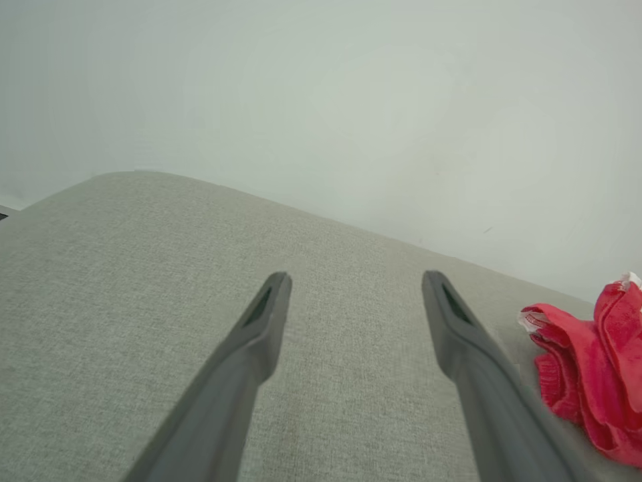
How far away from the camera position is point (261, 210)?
41.5 cm

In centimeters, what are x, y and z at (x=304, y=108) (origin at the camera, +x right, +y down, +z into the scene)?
(-2.7, -23.1, 58.3)

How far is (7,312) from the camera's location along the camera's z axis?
8.23 inches

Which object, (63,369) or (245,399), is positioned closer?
(245,399)

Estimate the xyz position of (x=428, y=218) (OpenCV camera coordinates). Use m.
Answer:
(0.218, -0.046, 0.649)

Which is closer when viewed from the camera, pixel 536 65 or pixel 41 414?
pixel 41 414

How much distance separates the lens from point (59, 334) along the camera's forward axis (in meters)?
0.202

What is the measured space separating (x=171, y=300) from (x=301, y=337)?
0.322 ft

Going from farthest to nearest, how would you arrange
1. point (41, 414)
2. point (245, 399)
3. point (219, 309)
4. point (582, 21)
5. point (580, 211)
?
1. point (580, 211)
2. point (582, 21)
3. point (219, 309)
4. point (41, 414)
5. point (245, 399)

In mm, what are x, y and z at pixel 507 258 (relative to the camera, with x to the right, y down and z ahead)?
(403, 38, 672)

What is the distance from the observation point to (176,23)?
548 millimetres

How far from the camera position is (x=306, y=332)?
245mm

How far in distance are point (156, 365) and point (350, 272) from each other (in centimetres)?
19.0

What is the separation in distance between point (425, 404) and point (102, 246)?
28.3 cm

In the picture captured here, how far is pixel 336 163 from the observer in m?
0.618

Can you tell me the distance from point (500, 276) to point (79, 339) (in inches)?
18.52

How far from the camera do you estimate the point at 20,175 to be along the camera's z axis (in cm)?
70.2

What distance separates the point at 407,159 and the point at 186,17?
17.07 inches

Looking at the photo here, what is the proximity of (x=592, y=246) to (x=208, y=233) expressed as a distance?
75.6 cm

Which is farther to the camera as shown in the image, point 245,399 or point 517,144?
point 517,144

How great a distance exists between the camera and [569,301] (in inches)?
17.28

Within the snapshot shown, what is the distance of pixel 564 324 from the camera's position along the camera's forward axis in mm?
240

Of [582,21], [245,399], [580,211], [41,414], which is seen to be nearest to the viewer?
[245,399]
